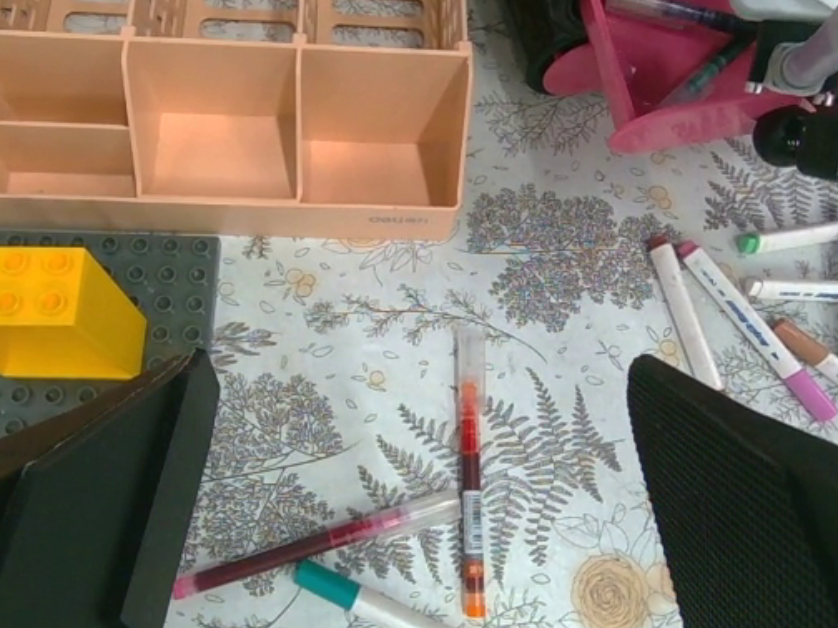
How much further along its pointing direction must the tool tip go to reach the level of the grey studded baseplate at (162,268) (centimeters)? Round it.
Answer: 16 centimeters
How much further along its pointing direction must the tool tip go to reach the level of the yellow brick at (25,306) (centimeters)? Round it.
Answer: 8 centimeters
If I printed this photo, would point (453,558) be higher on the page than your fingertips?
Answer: No
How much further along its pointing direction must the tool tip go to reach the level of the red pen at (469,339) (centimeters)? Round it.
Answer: 14 centimeters
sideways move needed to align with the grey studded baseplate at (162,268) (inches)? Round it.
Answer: 5 inches left
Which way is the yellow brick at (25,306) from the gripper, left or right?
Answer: Left
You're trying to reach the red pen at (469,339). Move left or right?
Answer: Right
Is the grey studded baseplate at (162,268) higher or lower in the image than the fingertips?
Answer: Higher
